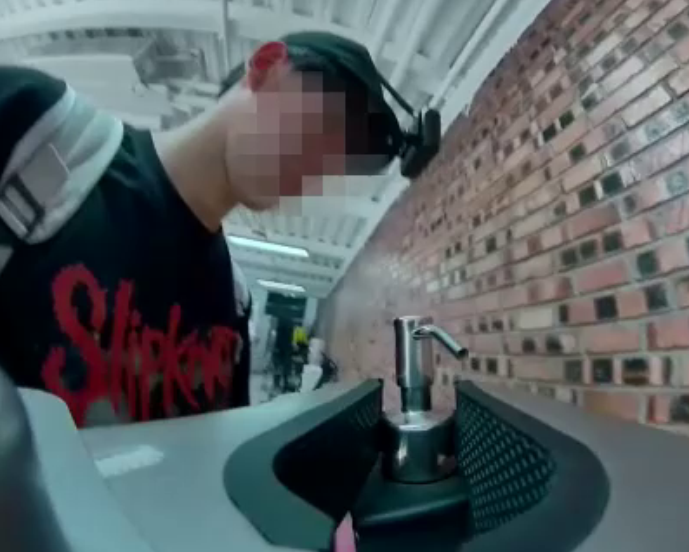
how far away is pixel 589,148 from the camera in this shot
36.9cm
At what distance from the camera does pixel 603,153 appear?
33.4cm
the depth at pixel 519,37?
62.4cm
